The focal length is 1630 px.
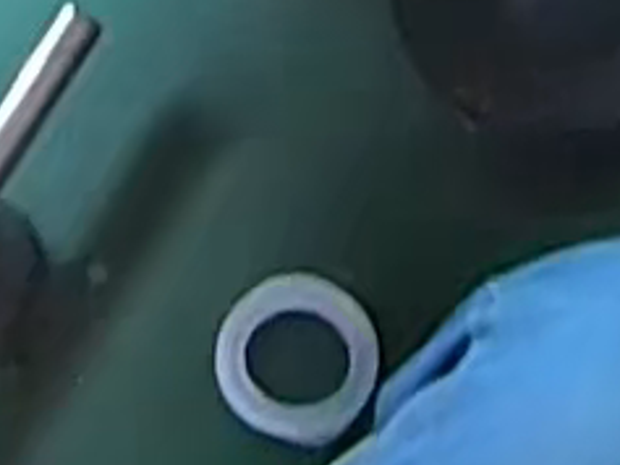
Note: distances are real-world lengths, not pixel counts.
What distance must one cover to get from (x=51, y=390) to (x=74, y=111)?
0.346 ft

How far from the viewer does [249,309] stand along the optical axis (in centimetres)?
59.2

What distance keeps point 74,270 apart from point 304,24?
0.406 ft

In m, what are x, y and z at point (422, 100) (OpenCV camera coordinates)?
(0.040, -0.047, 0.590)

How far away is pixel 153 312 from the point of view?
607 millimetres

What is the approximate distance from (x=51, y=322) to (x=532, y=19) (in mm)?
207

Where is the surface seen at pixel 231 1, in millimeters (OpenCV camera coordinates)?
(-29, -84, 596)

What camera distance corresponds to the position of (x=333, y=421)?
0.587m

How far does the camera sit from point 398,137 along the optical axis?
592 millimetres

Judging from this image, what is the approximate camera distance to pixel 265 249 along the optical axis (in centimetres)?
60.3

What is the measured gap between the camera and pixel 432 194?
592 mm

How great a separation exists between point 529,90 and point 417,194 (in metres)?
0.055

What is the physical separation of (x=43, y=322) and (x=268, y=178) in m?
0.099

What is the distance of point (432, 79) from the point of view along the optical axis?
58.9 centimetres

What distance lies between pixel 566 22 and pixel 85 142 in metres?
0.180

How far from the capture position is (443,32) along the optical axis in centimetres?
58.8

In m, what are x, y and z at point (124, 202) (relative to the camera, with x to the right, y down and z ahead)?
(-0.069, -0.011, 0.605)

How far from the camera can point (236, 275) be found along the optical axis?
606 millimetres
